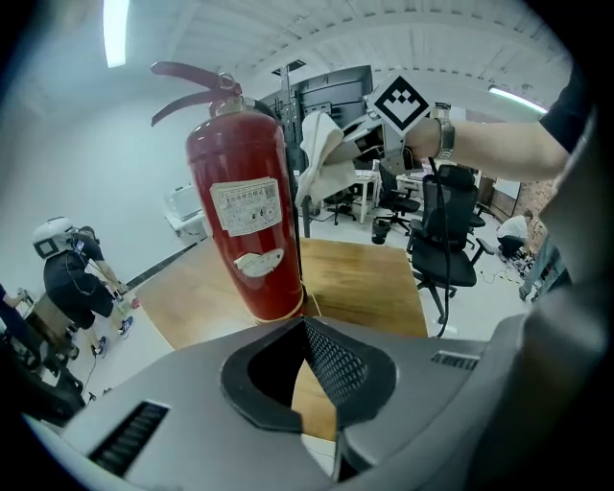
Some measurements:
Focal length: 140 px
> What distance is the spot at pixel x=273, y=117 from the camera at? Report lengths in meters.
0.18 meters
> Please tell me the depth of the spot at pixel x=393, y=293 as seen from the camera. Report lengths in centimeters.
35 centimeters
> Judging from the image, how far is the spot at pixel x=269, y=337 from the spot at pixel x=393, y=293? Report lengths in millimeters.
403 millimeters
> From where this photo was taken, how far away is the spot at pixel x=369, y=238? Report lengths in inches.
77 inches
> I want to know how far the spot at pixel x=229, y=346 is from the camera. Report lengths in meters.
0.06 meters
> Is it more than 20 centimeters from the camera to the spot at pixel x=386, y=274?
yes
